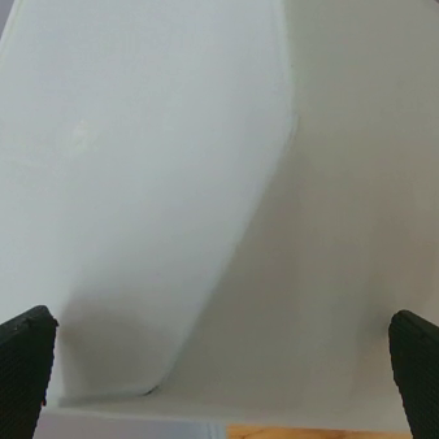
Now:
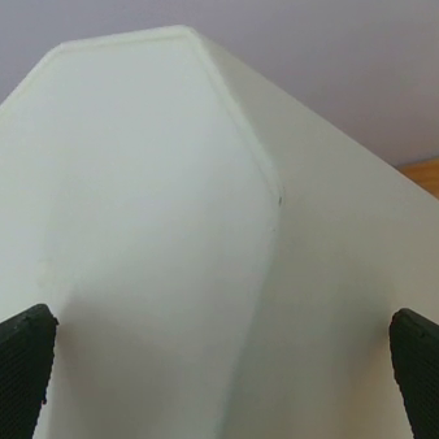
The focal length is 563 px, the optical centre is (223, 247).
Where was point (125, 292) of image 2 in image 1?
[31, 83]
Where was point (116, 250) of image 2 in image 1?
[22, 59]
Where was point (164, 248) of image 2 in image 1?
[47, 39]
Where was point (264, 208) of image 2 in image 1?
out of view
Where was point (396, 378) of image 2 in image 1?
on the gripper
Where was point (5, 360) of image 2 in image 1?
on the gripper
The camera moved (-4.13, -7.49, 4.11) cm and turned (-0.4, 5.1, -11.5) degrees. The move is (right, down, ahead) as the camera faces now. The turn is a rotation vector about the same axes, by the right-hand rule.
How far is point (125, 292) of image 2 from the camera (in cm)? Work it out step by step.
Same point in image 1: (31, 83)
Lens distortion: small
Without the rotation = (31, 83) rotated by (0.4, -5.1, 11.5) degrees = (12, 32)
Parallax in y = 32 - 292 = -260 px
Pixels from centre = 32 - 247 = -215 px
Depth = (focal length * move down - pixels from centre * move ahead) / parallax = (563 * (-7.49) - (-215) * 4.11) / (-260) = (-4216.87 - (-883.65)) / (-260) = -3333.22 / (-260) = 12.8 cm
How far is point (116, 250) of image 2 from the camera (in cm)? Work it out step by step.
Same point in image 1: (22, 59)
Lens distortion: small
Without the rotation = (22, 59) rotated by (0.4, -5.1, 11.5) degrees = (7, 5)
Parallax in y = 5 - 250 = -245 px
Pixels from centre = 5 - 247 = -242 px
Depth = (focal length * move down - pixels from centre * move ahead) / parallax = (563 * (-7.49) - (-242) * 4.11) / (-245) = (-4216.87 - (-994.62)) / (-245) = -3222.25 / (-245) = 13.2 cm
